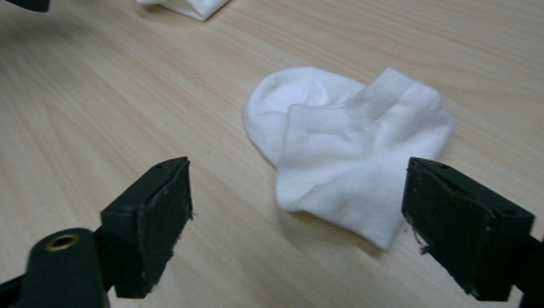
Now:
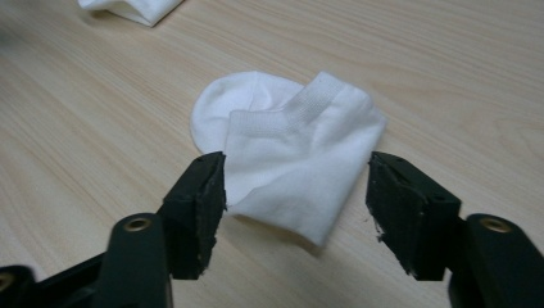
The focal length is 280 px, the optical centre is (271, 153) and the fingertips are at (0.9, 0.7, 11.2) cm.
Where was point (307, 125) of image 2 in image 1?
[371, 122]
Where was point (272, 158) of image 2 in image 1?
[333, 155]
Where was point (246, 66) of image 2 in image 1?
[300, 62]
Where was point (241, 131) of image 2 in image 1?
[302, 126]
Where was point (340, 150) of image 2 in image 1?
[406, 151]
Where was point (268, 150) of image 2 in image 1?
[329, 147]
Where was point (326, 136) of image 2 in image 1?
[391, 135]
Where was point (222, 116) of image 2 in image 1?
[278, 110]
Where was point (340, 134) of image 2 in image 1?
[407, 133]
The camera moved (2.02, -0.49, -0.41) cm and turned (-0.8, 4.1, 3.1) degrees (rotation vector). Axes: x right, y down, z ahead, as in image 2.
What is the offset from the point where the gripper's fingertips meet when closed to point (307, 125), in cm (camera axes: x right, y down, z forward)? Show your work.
Same point in image 1: (371, 122)
Lens distortion: small
Without the rotation = (371, 122) rotated by (0.8, -4.1, -3.1) degrees = (347, 114)
Shift in x = 347 - 307 = 40 px
Pixels from centre = 347 - 271 = 76 px
Depth = (focal length * move right - pixels from centre * move ahead) / shift = (280 * 2.02 - 76 * (-0.41)) / 40 = (565.6 - (-31.16)) / 40 = 596.76 / 40 = 14.9 cm
Right of the camera = (x - centre x) * depth / focal length = (307 - 271) * 14.9 / 280 = 1.9 cm
Down from the camera = (y - centre y) * depth / focal length = (125 - 153) * 14.9 / 280 = -1.5 cm
From the fingertips = (right, down, depth) - fingertips = (1.9, -1.5, 14.9) - (0.9, 0.7, 11.2) = (1.0, -2.2, 3.7) cm
Between the fingers? no
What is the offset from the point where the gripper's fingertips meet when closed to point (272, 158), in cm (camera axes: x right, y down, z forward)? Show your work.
Same point in image 1: (333, 155)
Lens distortion: small
Without the rotation = (333, 155) rotated by (0.8, -4.1, -3.1) degrees = (312, 148)
Shift in x = 312 - 272 = 40 px
Pixels from centre = 312 - 271 = 41 px
Depth = (focal length * move right - pixels from centre * move ahead) / shift = (280 * 2.02 - 41 * (-0.41)) / 40 = (565.6 - (-16.81)) / 40 = 582.41 / 40 = 14.6 cm
Right of the camera = (x - centre x) * depth / focal length = (272 - 271) * 14.6 / 280 = 0.1 cm
Down from the camera = (y - centre y) * depth / focal length = (158 - 153) * 14.6 / 280 = 0.3 cm
From the fingertips = (right, down, depth) - fingertips = (0.1, 0.3, 14.6) - (0.9, 0.7, 11.2) = (-0.8, -0.4, 3.4) cm
Between the fingers? no
